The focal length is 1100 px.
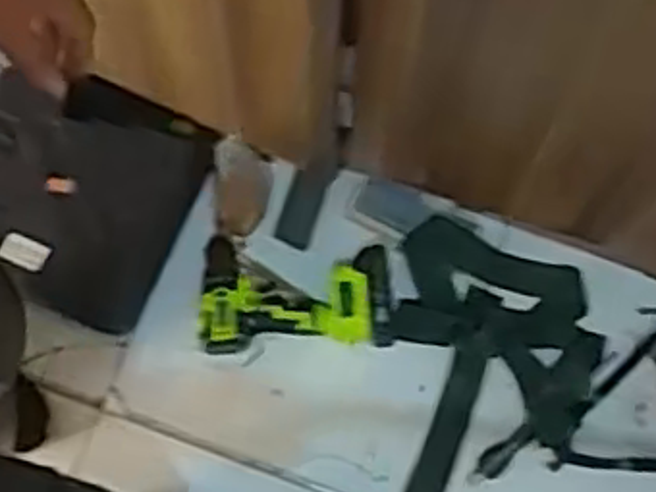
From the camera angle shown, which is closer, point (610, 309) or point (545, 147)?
point (545, 147)

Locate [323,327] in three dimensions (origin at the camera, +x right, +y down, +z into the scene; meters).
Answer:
(-0.006, 0.096, 1.339)

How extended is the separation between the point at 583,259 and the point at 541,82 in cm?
43.1

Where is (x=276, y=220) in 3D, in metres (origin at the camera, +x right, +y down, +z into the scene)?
(-0.066, -0.033, 1.428)

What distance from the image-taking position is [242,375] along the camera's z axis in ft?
4.484

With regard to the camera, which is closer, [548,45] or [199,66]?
[548,45]

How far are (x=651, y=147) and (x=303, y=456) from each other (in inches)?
22.26

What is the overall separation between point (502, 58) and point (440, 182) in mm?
291

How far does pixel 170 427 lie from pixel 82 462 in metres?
0.109

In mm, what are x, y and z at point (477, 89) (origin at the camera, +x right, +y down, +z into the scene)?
(148, -154, 1073)

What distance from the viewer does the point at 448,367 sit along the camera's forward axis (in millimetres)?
1357

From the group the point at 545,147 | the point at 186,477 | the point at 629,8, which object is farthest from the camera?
the point at 186,477

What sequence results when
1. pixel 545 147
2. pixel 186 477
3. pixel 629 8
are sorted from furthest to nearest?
pixel 186 477
pixel 545 147
pixel 629 8

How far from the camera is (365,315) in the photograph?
1.337 meters

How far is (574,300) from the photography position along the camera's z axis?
1387 millimetres

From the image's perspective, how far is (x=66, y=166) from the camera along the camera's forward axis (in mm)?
1355

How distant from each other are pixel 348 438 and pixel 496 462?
7.01 inches

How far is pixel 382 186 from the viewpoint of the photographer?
139.8 cm

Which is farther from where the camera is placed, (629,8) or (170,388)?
(170,388)

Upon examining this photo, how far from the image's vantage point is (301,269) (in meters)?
1.403

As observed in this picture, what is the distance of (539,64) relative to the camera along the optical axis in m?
1.005

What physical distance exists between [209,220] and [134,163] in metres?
0.118

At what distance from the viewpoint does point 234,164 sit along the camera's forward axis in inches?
53.76
